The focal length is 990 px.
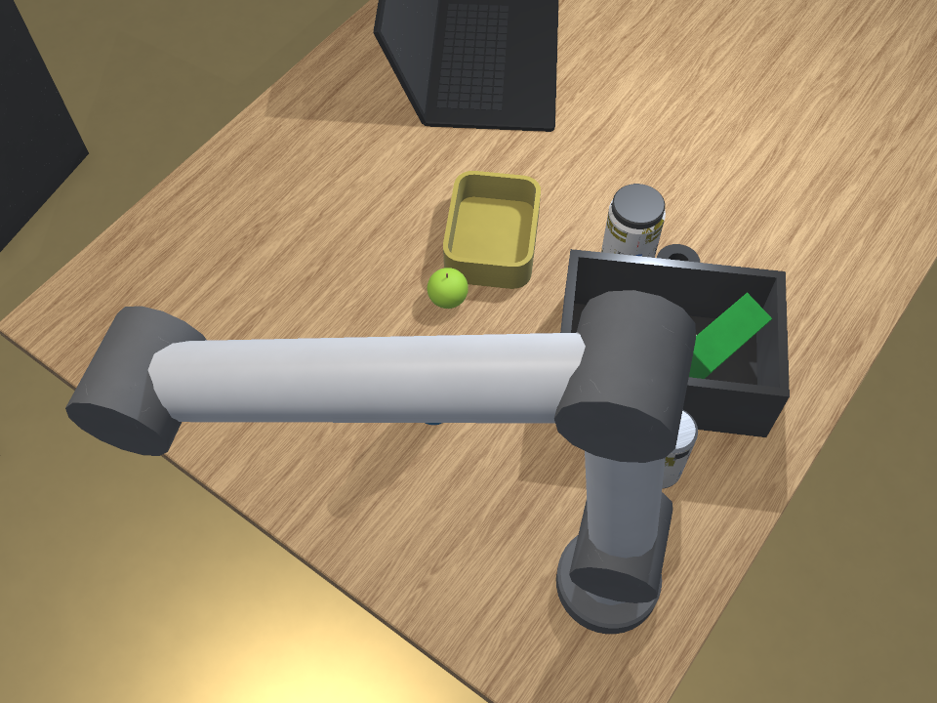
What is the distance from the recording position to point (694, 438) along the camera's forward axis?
1.245 m

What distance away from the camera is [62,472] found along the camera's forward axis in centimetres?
212.2

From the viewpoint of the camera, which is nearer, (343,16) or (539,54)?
(539,54)

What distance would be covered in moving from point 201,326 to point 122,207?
1165mm

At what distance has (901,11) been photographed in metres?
1.823

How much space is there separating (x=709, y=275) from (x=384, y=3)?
0.665 m

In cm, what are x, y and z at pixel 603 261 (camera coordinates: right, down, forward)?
(19.1, -12.7, 139.4)

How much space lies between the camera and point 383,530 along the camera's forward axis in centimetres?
131.4

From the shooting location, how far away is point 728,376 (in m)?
1.426

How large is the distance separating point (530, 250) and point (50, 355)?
0.727 metres

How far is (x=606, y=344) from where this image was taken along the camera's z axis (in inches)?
31.43

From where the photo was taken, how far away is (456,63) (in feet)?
5.723

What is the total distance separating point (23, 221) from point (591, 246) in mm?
1591

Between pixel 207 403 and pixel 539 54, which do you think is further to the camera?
pixel 539 54

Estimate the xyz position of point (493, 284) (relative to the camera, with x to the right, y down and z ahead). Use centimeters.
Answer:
(3.8, -10.2, 150.8)

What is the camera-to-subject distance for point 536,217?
1.510 metres

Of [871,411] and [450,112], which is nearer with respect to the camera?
[450,112]
